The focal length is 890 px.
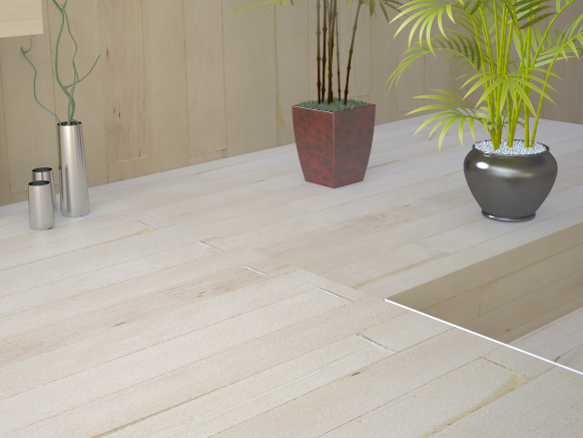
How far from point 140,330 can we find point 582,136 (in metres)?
2.39

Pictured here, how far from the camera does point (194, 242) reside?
248 centimetres

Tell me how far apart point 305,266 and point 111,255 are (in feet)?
1.72

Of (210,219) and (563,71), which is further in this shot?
(563,71)

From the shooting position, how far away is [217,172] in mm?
3217

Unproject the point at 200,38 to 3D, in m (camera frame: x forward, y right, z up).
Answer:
(3.23, -0.33, 0.67)

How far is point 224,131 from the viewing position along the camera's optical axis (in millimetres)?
3410

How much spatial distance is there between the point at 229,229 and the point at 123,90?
783 mm

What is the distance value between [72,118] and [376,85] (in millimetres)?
1676

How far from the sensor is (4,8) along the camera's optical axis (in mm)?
2147

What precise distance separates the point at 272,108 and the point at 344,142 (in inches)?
27.1

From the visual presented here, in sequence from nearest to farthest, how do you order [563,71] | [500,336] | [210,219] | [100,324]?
[100,324] < [500,336] < [210,219] < [563,71]

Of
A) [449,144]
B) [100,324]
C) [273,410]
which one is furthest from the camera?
[449,144]

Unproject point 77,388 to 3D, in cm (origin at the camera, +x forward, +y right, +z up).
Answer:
(168, -40, -32)

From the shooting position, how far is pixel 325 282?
2.19 meters

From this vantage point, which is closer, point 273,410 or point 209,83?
point 273,410

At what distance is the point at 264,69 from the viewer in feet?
11.4

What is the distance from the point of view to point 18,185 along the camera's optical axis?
2.86 m

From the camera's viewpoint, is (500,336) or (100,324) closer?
(100,324)

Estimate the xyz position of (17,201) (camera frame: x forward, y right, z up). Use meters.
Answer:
(2.87, -0.90, 0.05)

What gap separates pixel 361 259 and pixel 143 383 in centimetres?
82

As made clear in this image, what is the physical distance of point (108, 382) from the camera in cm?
170

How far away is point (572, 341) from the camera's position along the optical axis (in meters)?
2.50
